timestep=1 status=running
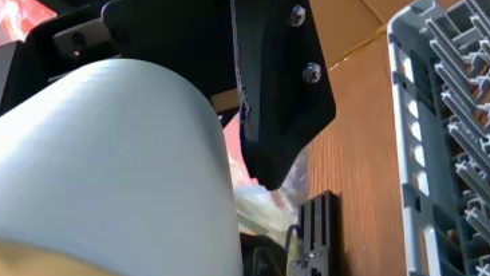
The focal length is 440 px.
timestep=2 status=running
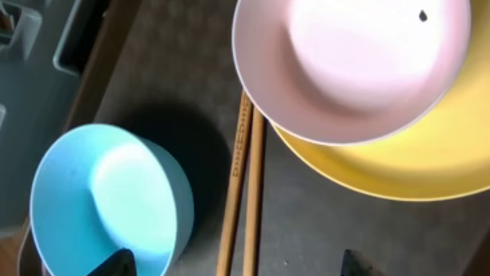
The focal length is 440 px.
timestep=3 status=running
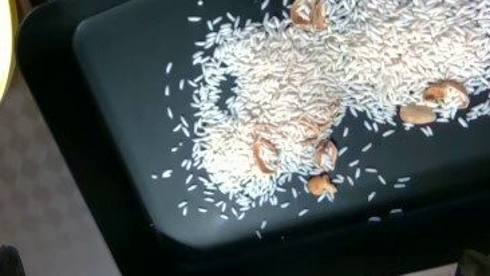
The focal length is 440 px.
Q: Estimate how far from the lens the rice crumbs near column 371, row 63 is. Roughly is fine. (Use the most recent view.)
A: Estimated at 23 centimetres.
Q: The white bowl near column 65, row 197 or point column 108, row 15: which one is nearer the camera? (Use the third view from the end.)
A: Going with the white bowl near column 65, row 197.
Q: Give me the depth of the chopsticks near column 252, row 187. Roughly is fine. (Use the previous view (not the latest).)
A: Somewhere near 29 centimetres.
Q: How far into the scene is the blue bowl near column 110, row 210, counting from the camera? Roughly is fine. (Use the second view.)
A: Maybe 33 centimetres.
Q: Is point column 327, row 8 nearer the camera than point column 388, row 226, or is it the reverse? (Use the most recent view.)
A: Point column 327, row 8 is the nearer one.
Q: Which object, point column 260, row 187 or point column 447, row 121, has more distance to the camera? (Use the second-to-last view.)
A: Probably point column 260, row 187.
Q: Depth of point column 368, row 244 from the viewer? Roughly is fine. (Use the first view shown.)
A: 55 centimetres or so.
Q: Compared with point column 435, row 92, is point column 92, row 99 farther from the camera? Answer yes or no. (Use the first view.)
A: no
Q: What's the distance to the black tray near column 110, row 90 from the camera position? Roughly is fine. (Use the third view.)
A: It's roughly 25 centimetres from the lens.
